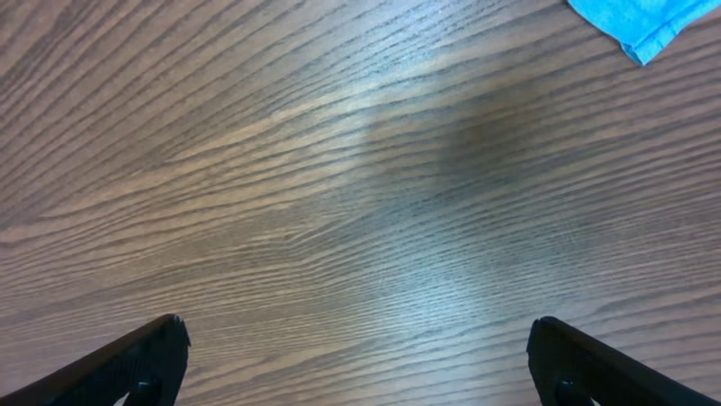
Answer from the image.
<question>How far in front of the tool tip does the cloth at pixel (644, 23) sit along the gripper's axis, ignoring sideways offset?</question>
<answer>Still 9.9 cm.</answer>
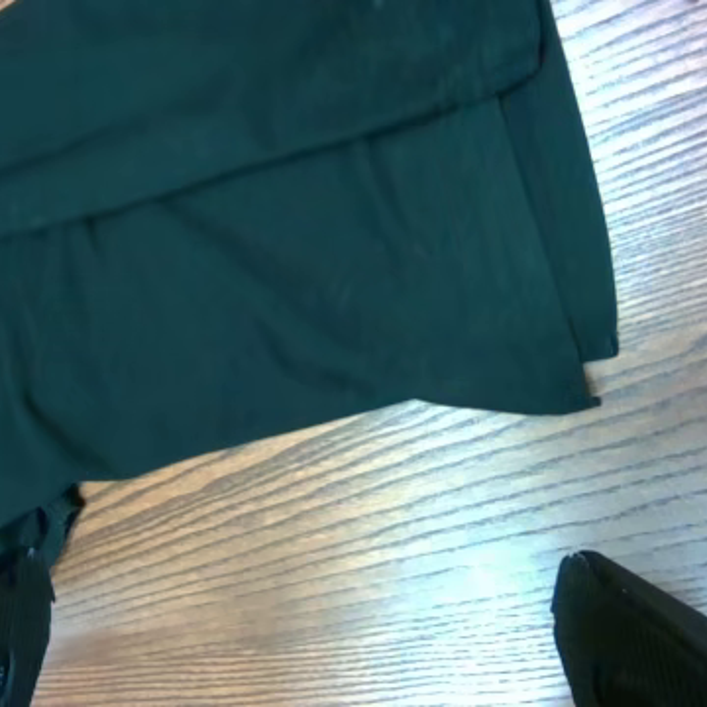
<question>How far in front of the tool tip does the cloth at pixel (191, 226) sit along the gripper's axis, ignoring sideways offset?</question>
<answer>Still 26.8 cm.</answer>
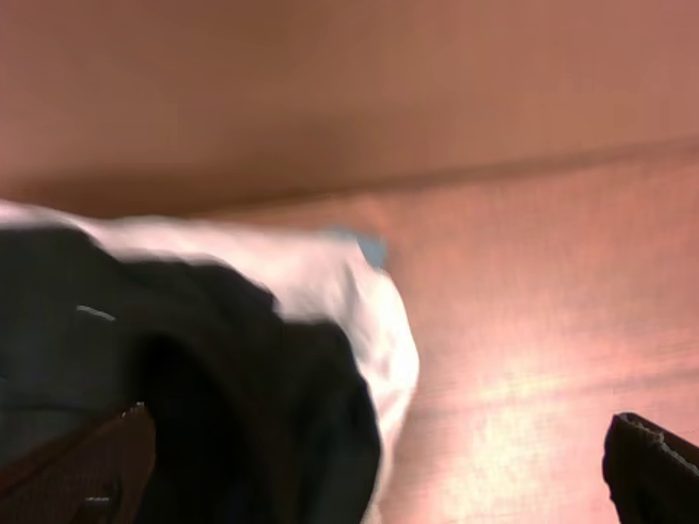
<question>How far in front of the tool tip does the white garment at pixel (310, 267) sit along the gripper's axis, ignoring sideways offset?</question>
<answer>Still 14.7 cm.</answer>
